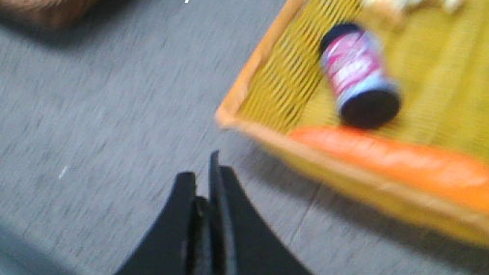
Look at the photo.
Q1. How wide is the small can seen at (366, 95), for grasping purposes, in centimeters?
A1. 4.0 cm

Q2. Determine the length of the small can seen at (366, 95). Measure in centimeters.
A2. 8.8 cm end to end.

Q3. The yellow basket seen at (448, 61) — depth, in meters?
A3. Looks like 0.429 m.

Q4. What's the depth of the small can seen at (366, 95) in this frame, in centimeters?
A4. I'd say 34.9 cm.

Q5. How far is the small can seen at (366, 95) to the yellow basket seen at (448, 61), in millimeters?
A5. It comes to 131 mm.

